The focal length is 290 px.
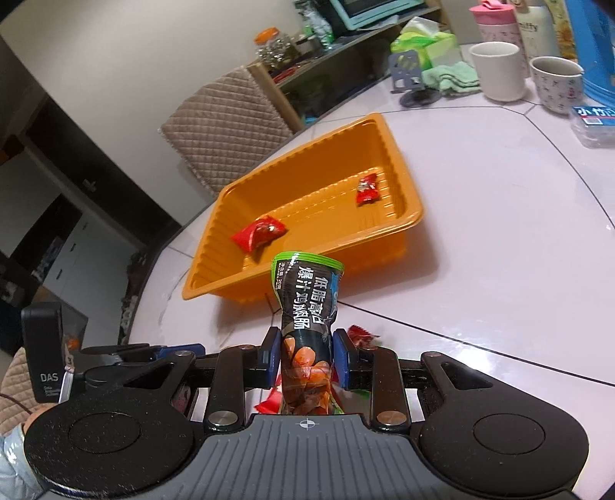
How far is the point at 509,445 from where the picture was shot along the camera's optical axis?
40mm

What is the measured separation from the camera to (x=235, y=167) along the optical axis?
1.134m

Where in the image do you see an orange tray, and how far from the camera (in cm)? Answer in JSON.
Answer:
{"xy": [406, 223], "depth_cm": 20.8}

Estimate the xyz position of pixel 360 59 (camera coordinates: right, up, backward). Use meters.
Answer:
(0.265, 1.053, -1.169)

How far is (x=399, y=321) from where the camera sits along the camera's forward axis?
0.240 metres

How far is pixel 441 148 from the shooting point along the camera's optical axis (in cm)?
33.4

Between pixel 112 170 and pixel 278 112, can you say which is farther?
pixel 112 170

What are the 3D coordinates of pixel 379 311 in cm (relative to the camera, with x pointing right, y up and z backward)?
(6.5, -4.2, -25.6)

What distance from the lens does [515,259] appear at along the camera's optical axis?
207 millimetres

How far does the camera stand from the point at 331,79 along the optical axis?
1222 mm

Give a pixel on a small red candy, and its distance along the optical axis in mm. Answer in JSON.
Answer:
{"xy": [367, 189], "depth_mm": 333}

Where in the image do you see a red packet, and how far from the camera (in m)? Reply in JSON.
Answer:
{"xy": [260, 233], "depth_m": 0.381}

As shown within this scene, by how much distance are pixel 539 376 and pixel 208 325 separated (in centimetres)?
38.1

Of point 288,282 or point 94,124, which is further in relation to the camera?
point 94,124

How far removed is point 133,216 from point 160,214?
0.337m

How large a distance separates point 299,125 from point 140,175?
841 millimetres

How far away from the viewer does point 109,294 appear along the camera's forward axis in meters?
2.166

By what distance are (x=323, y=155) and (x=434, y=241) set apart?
201 mm

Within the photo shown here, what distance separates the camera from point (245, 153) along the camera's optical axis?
3.659 ft

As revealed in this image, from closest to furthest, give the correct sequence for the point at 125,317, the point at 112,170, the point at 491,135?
the point at 491,135 → the point at 125,317 → the point at 112,170
